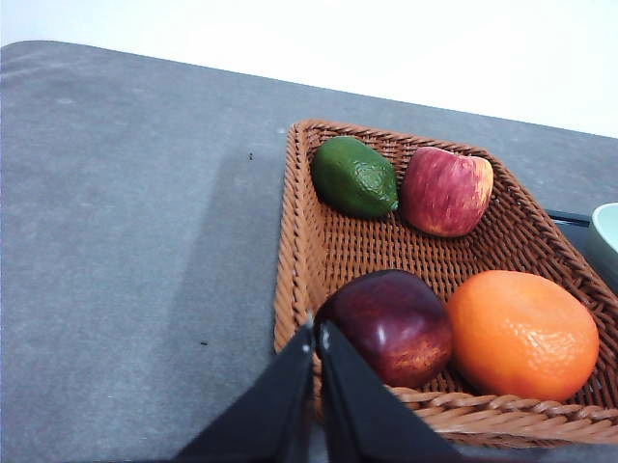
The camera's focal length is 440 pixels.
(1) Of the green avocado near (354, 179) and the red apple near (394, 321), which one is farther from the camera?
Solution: the green avocado
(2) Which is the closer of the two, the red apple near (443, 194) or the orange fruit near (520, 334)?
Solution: the orange fruit
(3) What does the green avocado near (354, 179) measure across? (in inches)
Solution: 3 inches
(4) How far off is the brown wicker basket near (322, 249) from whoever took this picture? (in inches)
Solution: 13 inches
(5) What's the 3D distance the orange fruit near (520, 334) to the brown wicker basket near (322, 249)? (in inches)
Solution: 6 inches
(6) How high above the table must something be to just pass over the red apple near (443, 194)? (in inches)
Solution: 3 inches
